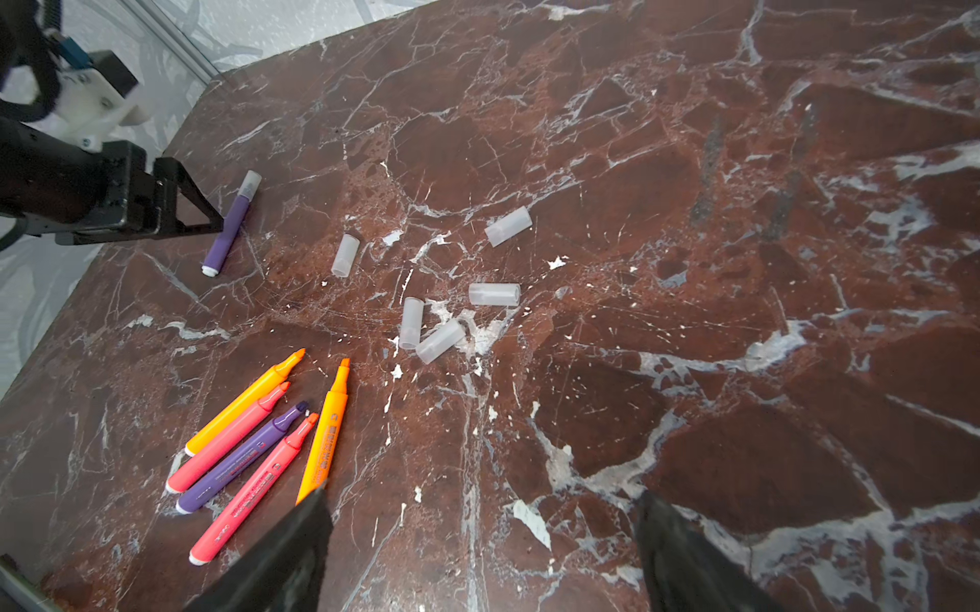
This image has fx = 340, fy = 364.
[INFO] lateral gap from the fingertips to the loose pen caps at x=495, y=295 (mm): 10 right
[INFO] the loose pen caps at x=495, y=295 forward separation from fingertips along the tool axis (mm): 164
